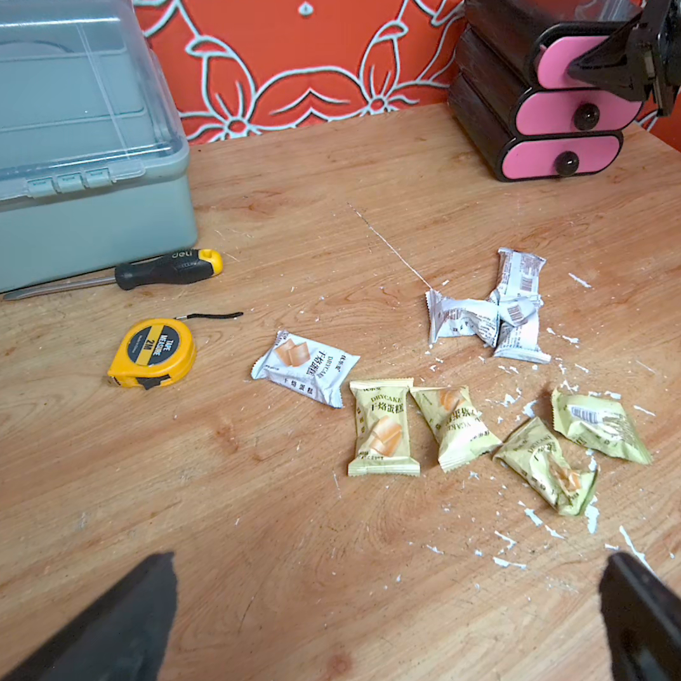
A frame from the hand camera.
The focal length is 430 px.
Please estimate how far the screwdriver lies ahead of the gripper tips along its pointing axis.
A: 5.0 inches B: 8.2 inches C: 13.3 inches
C: 13.3 inches
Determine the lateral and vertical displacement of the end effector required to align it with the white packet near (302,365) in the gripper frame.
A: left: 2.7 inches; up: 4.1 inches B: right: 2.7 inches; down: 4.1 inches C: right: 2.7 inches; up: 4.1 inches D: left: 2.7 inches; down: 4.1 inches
D: left: 2.7 inches; down: 4.1 inches
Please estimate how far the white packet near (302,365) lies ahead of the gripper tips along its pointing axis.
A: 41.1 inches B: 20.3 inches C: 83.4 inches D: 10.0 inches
D: 10.0 inches
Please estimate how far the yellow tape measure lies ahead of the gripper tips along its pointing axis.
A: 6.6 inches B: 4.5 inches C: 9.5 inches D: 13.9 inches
C: 9.5 inches
